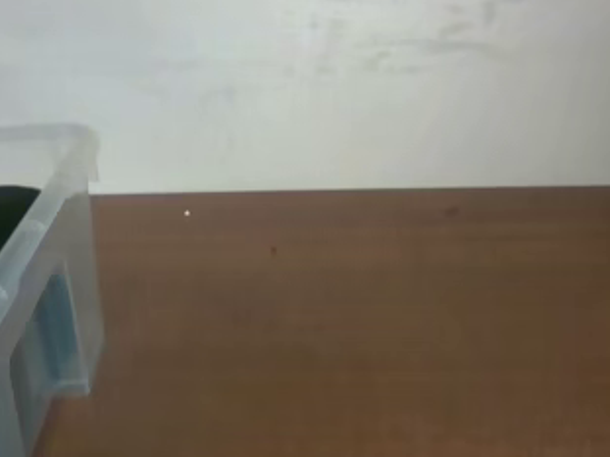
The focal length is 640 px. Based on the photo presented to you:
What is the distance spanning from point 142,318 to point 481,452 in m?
0.24

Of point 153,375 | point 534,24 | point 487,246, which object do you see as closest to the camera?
point 153,375

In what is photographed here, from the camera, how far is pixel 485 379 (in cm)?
37.7

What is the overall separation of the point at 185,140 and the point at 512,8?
0.31 meters

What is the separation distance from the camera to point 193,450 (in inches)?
12.88

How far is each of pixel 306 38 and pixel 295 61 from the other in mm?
23

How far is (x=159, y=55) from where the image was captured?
575 mm

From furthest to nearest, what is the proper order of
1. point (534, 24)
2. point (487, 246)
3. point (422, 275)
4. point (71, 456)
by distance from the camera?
1. point (534, 24)
2. point (487, 246)
3. point (422, 275)
4. point (71, 456)

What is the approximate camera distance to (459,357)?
394 millimetres

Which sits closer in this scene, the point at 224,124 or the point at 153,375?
the point at 153,375

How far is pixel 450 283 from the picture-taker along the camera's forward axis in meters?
0.47

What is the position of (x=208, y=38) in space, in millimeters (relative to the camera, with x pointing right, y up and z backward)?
(-86, 167, -567)

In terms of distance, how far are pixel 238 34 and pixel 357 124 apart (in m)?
0.14

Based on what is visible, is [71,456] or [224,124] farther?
[224,124]

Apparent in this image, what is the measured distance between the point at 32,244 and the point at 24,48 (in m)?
0.39

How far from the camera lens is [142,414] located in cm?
35.0

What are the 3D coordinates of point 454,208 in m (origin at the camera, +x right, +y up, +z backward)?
(0.134, 0.017, -0.588)

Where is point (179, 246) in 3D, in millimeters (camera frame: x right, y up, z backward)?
(-106, -15, -529)

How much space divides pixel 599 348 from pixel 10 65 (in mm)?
538

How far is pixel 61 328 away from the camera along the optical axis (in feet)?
1.11

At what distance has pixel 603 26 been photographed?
560 millimetres

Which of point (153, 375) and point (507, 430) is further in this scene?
point (153, 375)

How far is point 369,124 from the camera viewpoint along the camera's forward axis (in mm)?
601
